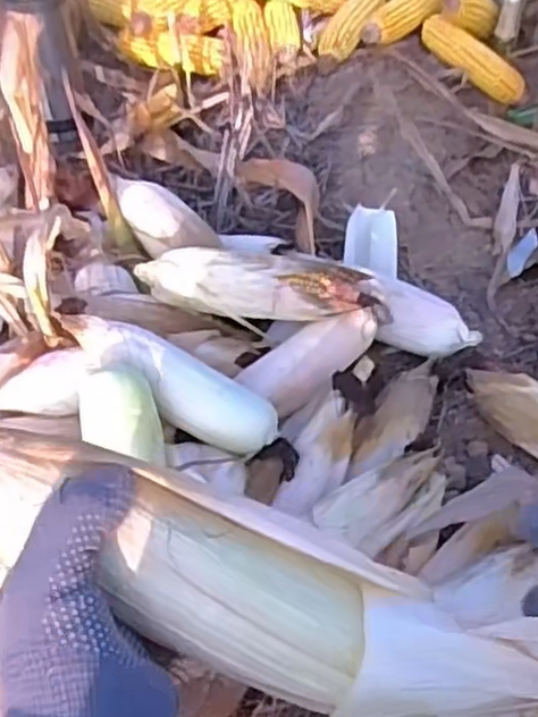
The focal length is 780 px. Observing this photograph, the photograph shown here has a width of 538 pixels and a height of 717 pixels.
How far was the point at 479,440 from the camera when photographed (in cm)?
85.2

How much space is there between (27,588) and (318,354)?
56.9 centimetres

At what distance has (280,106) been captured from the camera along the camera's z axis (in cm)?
121.5

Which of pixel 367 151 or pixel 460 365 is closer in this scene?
pixel 460 365

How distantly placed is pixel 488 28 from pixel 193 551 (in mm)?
1298

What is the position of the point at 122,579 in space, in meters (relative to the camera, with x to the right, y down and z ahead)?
(-0.057, 0.086, 0.295)

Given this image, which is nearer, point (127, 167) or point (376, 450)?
point (376, 450)

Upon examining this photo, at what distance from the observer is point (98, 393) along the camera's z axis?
2.280 feet

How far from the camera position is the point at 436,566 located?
70.9 cm

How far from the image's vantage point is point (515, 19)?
1352 mm

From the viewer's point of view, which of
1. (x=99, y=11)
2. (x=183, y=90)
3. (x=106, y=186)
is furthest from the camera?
(x=99, y=11)

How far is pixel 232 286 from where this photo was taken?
82.5cm

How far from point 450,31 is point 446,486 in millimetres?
856

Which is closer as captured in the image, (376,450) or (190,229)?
(376,450)

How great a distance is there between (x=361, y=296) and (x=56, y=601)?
0.602m

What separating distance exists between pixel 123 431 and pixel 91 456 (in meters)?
0.378

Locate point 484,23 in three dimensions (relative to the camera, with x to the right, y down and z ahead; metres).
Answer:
(0.357, -0.544, 1.374)

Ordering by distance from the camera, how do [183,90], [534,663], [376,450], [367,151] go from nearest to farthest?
[534,663], [376,450], [367,151], [183,90]

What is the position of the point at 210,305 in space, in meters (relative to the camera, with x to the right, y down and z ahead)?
(-0.061, -0.052, 0.840)

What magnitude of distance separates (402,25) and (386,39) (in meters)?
0.033

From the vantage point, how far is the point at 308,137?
117.6cm

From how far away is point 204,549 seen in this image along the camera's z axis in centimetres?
30.2

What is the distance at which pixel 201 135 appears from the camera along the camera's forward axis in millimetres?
1228
